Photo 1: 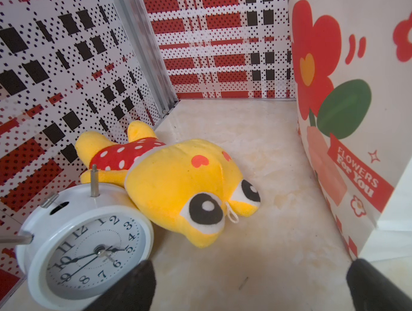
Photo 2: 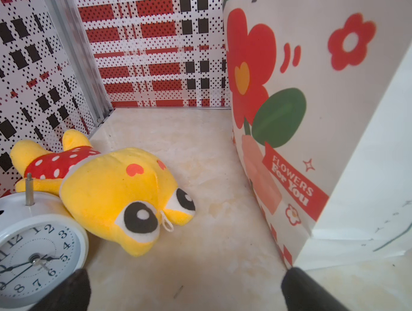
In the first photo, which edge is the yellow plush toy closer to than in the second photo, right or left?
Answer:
right
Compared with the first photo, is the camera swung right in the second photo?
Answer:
yes
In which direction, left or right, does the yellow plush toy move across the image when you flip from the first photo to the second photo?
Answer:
left
